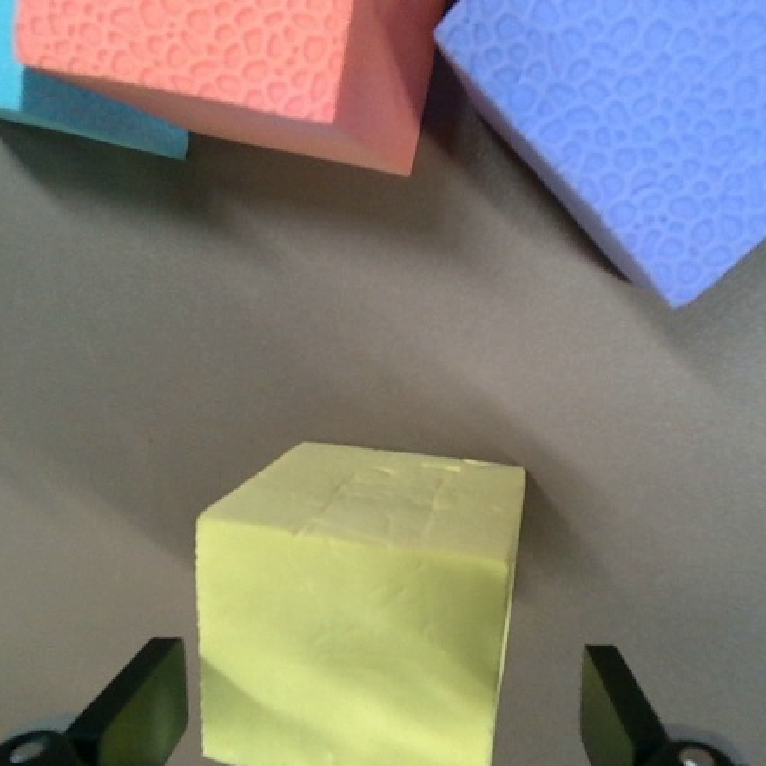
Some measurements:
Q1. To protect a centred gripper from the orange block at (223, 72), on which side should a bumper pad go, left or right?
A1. Left.

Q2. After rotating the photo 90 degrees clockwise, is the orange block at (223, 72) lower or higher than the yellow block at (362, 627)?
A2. Higher.

